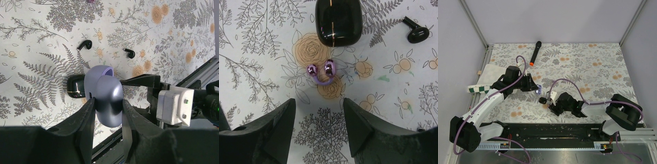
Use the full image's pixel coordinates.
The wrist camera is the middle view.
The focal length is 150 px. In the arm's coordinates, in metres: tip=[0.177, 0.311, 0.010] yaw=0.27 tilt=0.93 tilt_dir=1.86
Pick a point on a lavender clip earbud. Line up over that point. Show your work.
Lavender clip earbud: pixel (329, 68)
Where the gripper would land: (319, 101)
Offset right in the image: about 0.011 m
Offset up in the image: about 0.033 m
Image right, in the arm's axes = (cos(yaw), sin(yaw)) = (cos(0.27), sin(0.27)) = (0.964, 0.267)
Image up, in the arm's axes = (-sin(yaw), cos(yaw)) = (-0.267, 0.964)
Move = offset right * image right + offset up * image up = 0.011 * (0.964, 0.267) + 0.033 * (-0.267, 0.964) = (0.002, 0.035) m
Target = tip + move = (0.177, 0.311) + (0.002, 0.035) = (0.179, 0.346) m
Length of the move = sqrt(0.002^2 + 0.035^2) = 0.035 m
Lined up before moving (within 0.02 m)? 0.035 >= 0.02, so no
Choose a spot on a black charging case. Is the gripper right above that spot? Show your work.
Black charging case: pixel (338, 22)
Where the gripper would land: (319, 101)
Offset right in the image: about 0.019 m
Offset up in the image: about 0.074 m
Image right, in the arm's axes = (cos(yaw), sin(yaw)) = (cos(0.27), sin(0.27)) = (0.964, 0.267)
Image up, in the arm's axes = (-sin(yaw), cos(yaw)) = (-0.267, 0.964)
Move = offset right * image right + offset up * image up = 0.019 * (0.964, 0.267) + 0.074 * (-0.267, 0.964) = (-0.001, 0.076) m
Target = tip + move = (0.177, 0.311) + (-0.001, 0.076) = (0.176, 0.387) m
Length of the move = sqrt((-0.001)^2 + 0.076^2) = 0.076 m
Lined up (within 0.02 m)? 0.076 >= 0.02, so no
